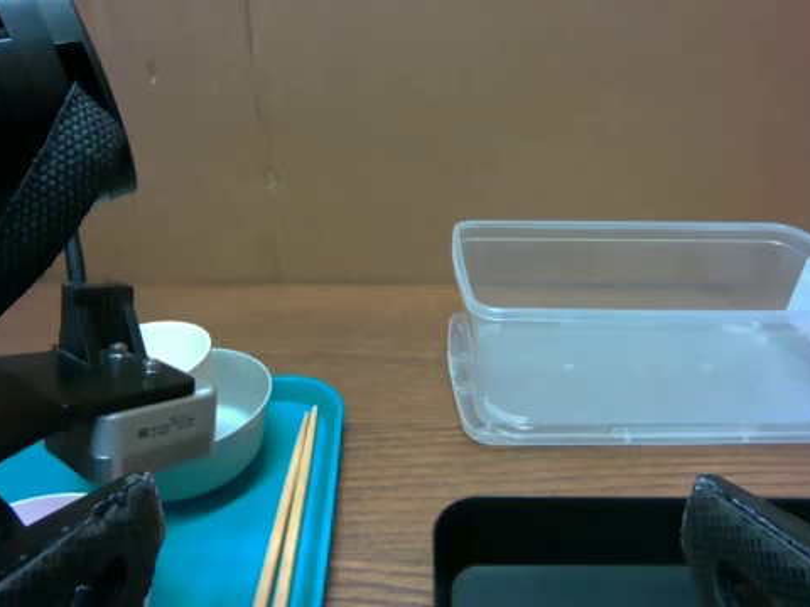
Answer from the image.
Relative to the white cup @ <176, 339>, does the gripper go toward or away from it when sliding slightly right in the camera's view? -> away from
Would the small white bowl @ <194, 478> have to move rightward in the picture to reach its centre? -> yes
